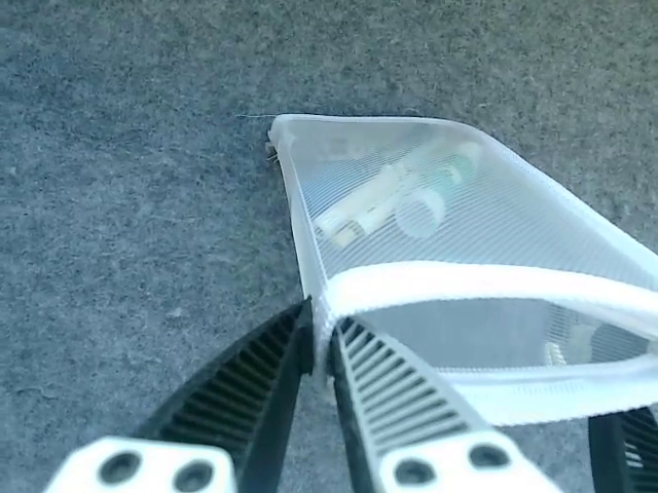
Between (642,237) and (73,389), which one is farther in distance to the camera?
(642,237)

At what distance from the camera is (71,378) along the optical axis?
0.281 metres

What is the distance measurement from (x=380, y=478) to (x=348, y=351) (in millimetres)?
41

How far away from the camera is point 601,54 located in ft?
1.063

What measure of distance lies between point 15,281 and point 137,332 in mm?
79

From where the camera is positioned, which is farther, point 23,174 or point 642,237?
point 642,237

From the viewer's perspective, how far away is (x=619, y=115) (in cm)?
32.1

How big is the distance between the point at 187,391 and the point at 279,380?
2.0cm

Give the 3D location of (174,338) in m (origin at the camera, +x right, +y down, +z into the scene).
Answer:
(-0.095, 0.057, 0.287)

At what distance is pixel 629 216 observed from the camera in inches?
12.46

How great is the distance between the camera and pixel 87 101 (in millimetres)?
293

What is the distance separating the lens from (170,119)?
0.297m

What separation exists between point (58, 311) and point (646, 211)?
0.388 m

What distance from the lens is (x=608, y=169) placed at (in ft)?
1.043

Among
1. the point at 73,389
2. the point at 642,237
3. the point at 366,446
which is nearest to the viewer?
the point at 366,446

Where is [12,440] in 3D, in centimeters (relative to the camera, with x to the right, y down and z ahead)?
(-18.8, 11.6, 27.5)

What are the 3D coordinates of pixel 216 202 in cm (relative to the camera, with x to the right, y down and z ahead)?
(-7.1, -2.7, 29.5)

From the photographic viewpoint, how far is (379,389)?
0.098 m

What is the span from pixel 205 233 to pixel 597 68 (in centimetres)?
29.0

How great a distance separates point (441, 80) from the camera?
0.313m

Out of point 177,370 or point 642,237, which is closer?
point 177,370

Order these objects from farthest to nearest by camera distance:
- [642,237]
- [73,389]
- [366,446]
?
[642,237] → [73,389] → [366,446]

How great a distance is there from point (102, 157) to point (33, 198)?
0.158 feet
